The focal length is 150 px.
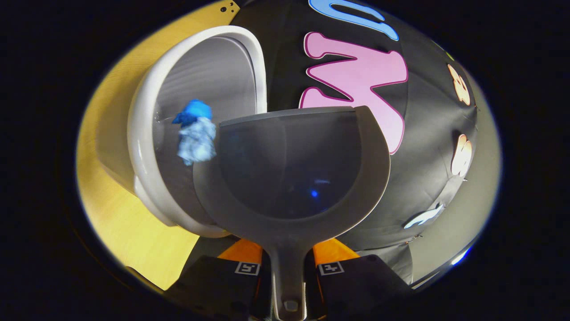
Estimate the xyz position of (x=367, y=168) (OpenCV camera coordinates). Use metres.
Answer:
(0.087, 0.005, 0.135)

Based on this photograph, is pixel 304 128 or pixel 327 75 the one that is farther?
pixel 327 75

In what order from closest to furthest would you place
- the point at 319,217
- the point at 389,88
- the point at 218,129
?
the point at 319,217, the point at 218,129, the point at 389,88

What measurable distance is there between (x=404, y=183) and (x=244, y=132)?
1.692ft

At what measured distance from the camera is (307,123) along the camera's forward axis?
0.162 meters

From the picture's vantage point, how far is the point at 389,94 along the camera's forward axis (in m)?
0.257

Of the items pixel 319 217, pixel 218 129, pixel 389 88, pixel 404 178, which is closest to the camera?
pixel 319 217

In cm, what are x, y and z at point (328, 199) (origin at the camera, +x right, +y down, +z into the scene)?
(4.5, 4.2, 14.3)

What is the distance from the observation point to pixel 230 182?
161 mm

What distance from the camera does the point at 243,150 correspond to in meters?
0.167

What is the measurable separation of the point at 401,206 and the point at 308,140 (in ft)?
1.805

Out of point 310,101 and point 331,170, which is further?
point 310,101

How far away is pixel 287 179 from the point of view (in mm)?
154

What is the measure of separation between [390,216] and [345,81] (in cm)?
59.8

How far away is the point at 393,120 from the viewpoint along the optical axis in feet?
0.941

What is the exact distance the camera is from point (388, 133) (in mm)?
307

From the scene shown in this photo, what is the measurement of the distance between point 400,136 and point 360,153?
0.958 feet

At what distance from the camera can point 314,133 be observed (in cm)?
15.9

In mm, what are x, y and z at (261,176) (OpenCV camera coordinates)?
(-28, 16, 159)

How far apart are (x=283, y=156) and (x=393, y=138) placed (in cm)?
34.6

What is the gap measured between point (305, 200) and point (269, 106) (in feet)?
1.052

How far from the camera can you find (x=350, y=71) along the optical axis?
0.262 m
